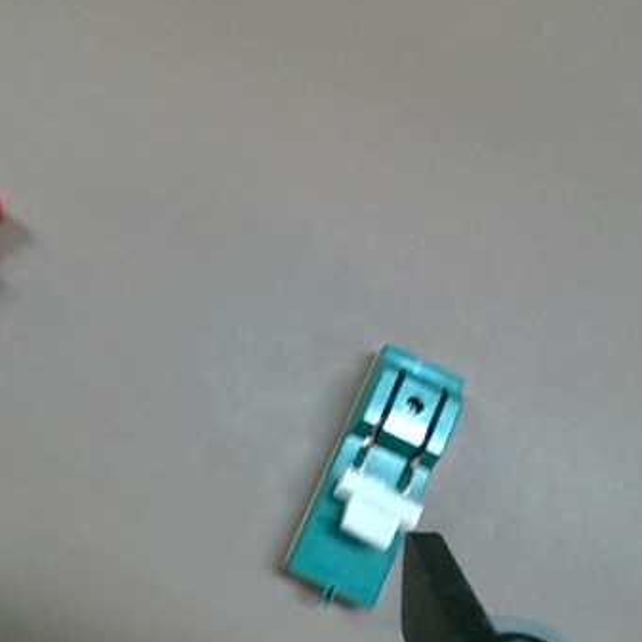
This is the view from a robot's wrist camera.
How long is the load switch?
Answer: A ruler laid along the load switch would read about 5 inches.
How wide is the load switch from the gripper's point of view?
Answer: Width-wise, the load switch comes in at 2 inches.
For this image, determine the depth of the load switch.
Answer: The z-distance from the camera to the load switch is 13 inches.
